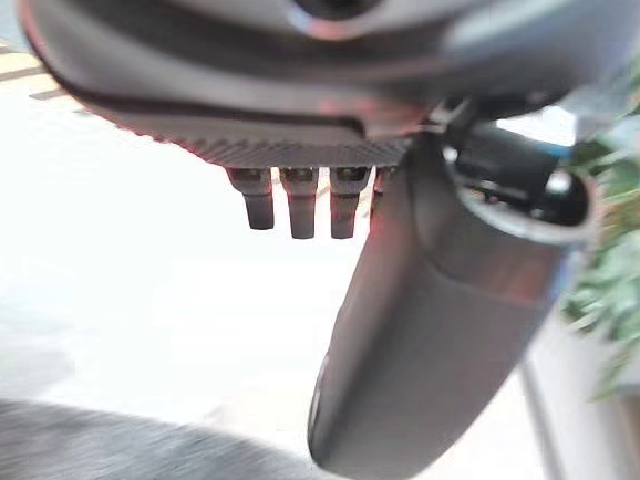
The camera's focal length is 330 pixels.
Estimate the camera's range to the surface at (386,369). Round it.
~6 cm

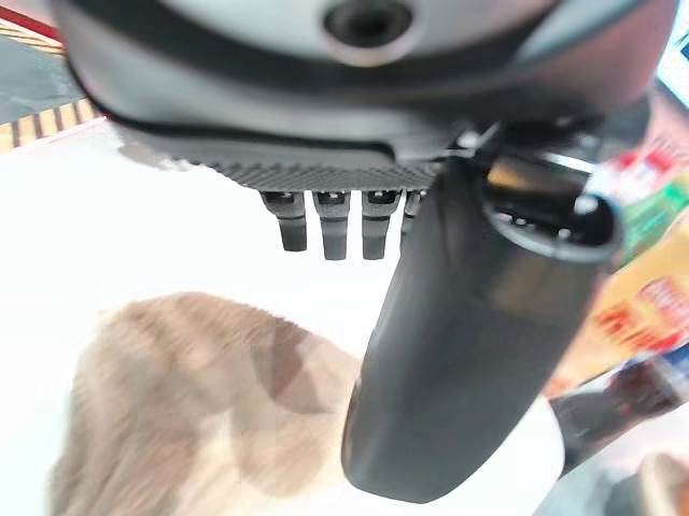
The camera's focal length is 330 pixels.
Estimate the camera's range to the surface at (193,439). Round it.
~15 cm

